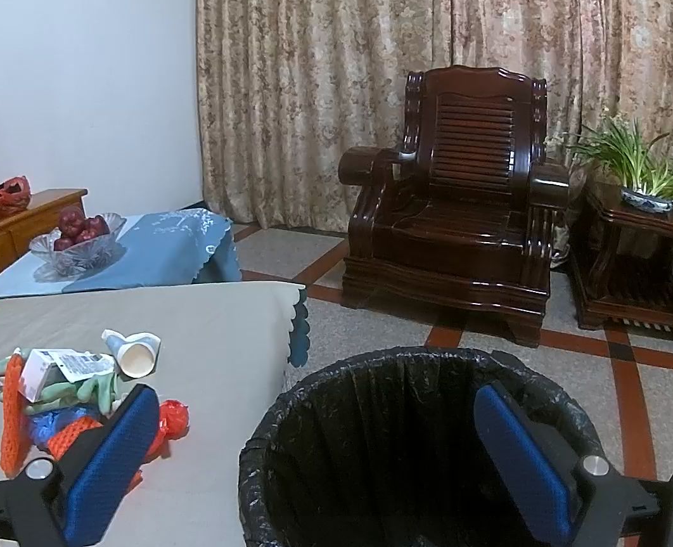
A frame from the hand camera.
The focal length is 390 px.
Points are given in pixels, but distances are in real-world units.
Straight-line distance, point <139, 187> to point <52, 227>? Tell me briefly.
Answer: Close to 0.92 m.
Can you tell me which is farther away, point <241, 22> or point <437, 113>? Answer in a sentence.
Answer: That would be point <241, 22>.
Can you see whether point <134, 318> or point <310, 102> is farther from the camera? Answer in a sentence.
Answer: My answer is point <310, 102>.
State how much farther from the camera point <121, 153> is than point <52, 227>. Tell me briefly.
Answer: Something like 0.68 m.
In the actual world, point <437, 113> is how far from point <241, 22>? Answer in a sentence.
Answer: They're about 1.47 m apart.
